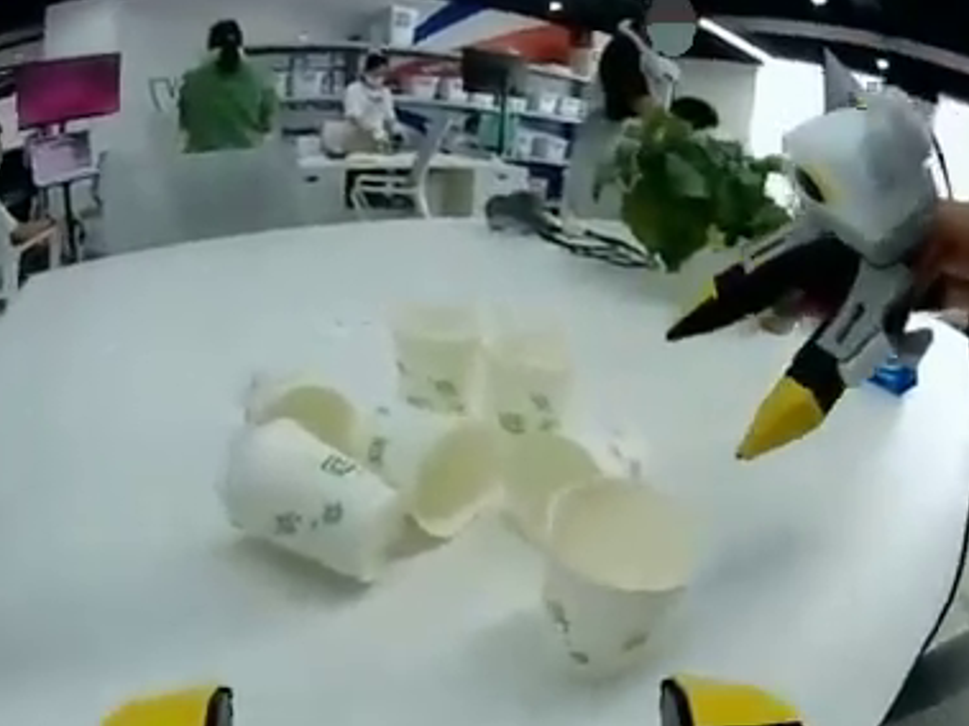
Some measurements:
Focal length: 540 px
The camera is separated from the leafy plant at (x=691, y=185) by 26.3 inches.
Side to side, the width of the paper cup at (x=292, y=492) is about 2.3 inches.
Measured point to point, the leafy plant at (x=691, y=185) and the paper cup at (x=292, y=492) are 28.1 inches apart.
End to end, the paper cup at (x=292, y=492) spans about 3.9 inches.
